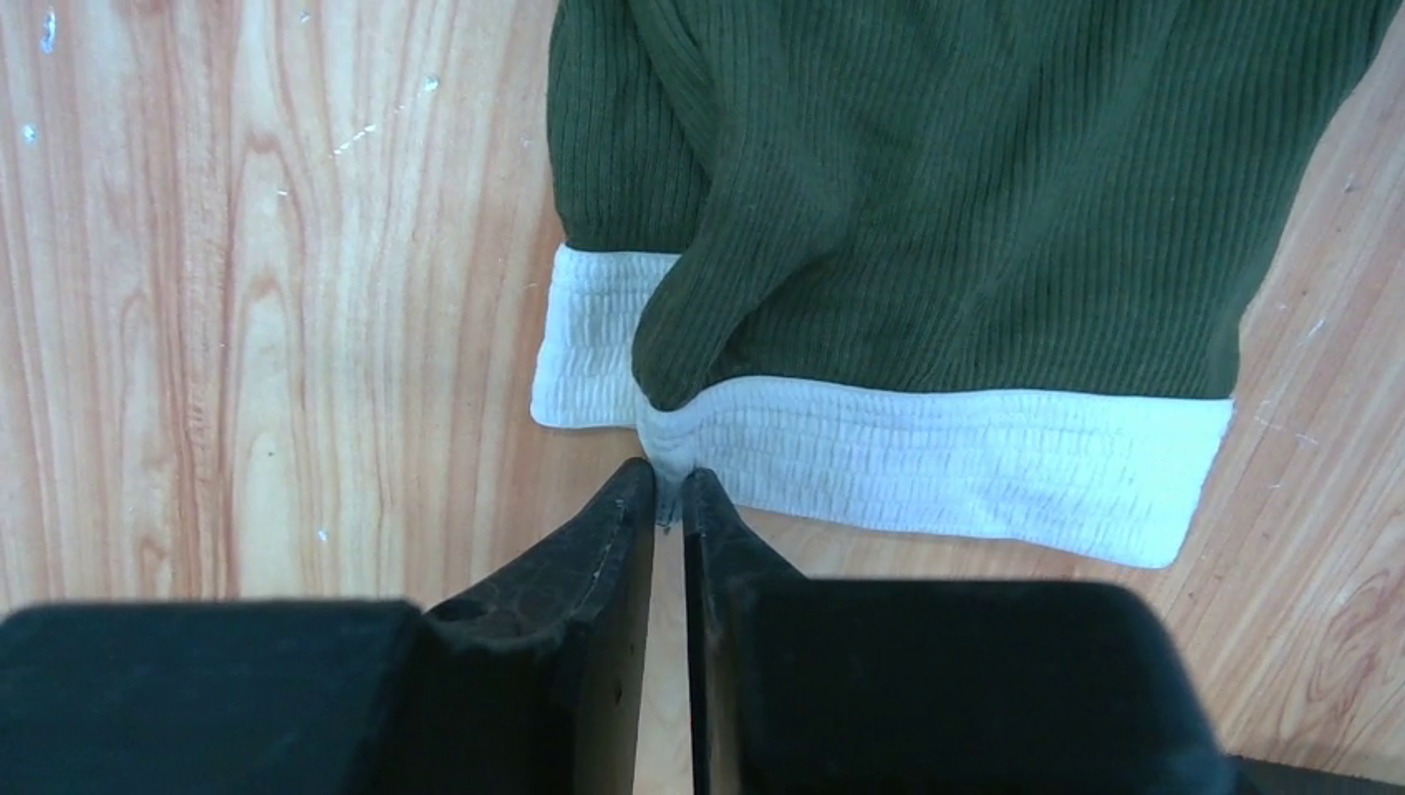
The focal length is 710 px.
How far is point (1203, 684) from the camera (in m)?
0.202
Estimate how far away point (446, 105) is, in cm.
12.1
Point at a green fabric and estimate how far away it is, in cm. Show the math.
Location: (988, 178)
Opposite edges: (559, 205), (1289, 205)
Span in pixels = 1289 - 559 = 730 px
Physical span: about 13.6 cm
Distance from the camera = focal length * physical span / span in pixels = 710 * 13.6 / 730 = 13.2 cm
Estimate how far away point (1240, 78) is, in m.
0.127
